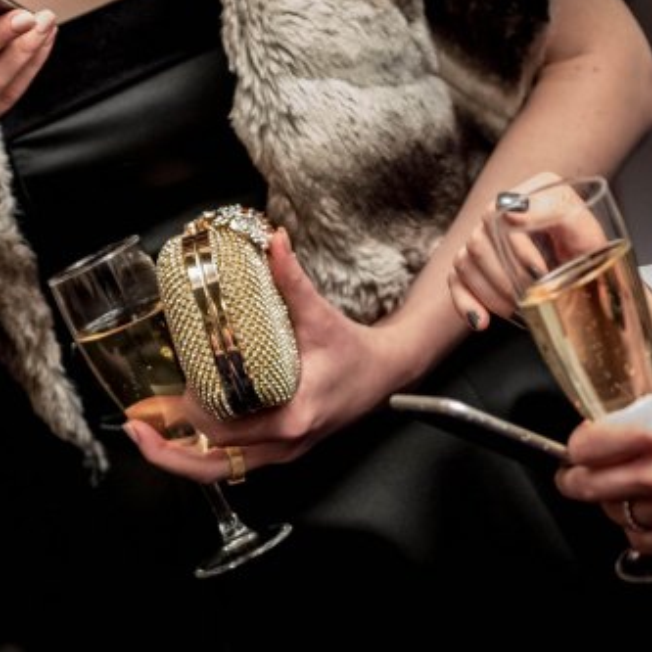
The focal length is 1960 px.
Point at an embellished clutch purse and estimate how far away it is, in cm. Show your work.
Pixel: (228, 314)
Edge pixels: (206, 214), (251, 412)
Size in the image = sqrt((251 - 206)^2 + (412 - 214)^2) = 203 px
Physical size ≈ 10.1 cm
Depth = focal length * physical size / size in the image = 1960 * 10.1 / 203 = 97.5 cm
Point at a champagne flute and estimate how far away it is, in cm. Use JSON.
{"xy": [586, 314], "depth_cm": 86.0}
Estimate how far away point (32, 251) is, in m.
1.206
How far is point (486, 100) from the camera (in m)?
1.243
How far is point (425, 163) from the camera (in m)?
1.193
